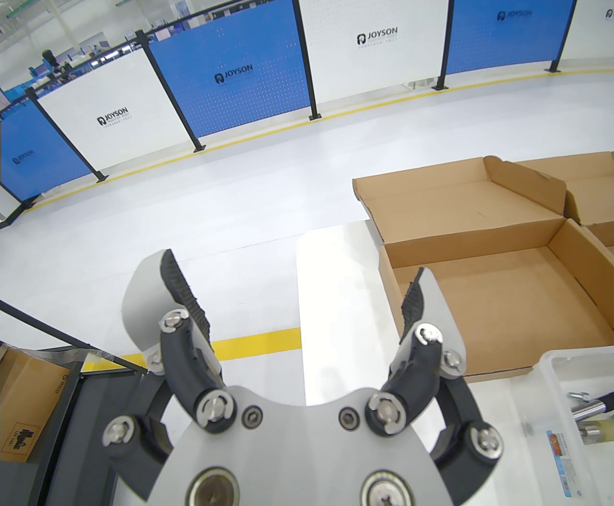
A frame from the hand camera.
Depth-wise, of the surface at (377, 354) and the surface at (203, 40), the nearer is the surface at (377, 354).
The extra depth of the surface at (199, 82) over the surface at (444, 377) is 2.25 m.
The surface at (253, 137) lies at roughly 2.64 m from the camera.
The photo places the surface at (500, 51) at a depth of 2.19 m.
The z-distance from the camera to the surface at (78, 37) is 2.16 m.
